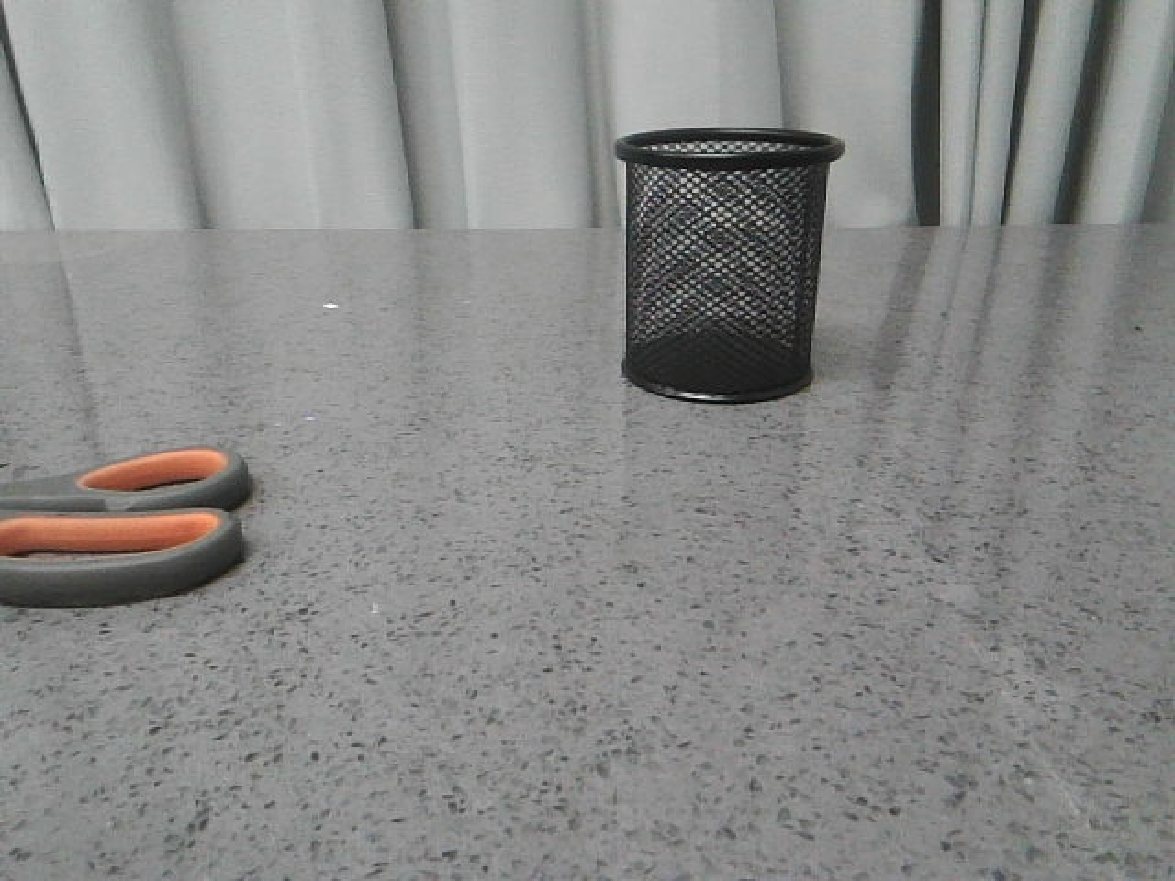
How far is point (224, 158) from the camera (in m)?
0.701
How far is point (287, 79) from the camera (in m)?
0.680
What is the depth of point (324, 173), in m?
0.659
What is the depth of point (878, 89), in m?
0.672
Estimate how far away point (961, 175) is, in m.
0.676
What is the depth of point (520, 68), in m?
0.631
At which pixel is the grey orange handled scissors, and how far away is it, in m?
(151, 522), 0.256 m
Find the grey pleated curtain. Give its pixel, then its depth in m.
(118, 116), 0.641 m
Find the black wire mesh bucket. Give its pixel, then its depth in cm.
(722, 246), 33.4 cm
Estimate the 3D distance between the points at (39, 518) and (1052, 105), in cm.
70.2
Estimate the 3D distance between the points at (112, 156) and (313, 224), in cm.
14.4
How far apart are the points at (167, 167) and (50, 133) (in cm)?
8.4
